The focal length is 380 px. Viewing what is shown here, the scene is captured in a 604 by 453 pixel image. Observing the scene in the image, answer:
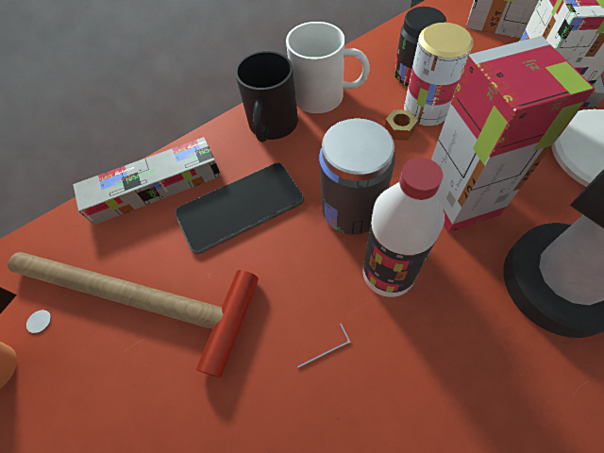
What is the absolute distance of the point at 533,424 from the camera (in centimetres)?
35.5

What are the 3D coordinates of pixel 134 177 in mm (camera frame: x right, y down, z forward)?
(-210, -61, 492)

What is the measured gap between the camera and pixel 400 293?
42.3 centimetres

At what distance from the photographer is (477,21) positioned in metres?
0.634

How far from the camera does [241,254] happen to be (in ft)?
1.534

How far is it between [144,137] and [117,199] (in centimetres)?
53.3

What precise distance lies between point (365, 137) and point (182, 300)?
260mm

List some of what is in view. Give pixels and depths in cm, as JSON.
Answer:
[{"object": "hammer", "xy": [156, 302], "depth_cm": 41.9}, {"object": "nut", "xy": [402, 120], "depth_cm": 54.6}, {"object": "mug", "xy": [321, 72], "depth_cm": 51.0}, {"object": "box", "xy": [503, 125], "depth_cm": 30.5}]

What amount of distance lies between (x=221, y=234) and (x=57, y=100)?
0.550 m

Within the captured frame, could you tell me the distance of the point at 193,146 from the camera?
1.675 feet

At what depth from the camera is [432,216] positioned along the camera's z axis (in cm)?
30.0

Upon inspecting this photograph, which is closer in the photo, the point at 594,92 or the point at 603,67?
the point at 603,67

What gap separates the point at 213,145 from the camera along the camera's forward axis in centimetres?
55.6

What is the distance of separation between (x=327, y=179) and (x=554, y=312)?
0.267m

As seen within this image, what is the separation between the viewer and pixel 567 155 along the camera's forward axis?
0.484 m

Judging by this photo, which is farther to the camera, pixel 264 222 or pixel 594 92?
pixel 594 92

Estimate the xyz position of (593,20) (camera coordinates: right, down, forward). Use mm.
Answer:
(276, -195, 345)
